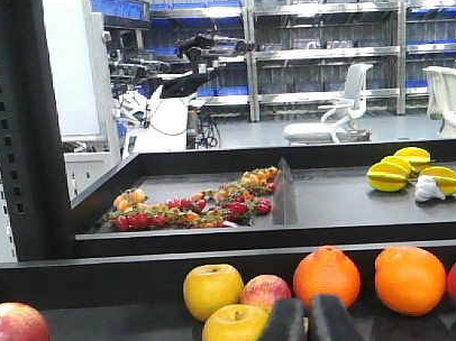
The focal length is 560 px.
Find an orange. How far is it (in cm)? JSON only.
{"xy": [409, 272], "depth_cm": 72.0}
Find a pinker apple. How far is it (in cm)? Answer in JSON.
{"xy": [264, 291], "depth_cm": 71.0}
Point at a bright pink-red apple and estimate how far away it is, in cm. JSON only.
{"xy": [5, 339], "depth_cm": 59.1}
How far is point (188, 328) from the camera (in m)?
0.740
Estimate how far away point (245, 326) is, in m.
0.607
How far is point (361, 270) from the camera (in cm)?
81.3
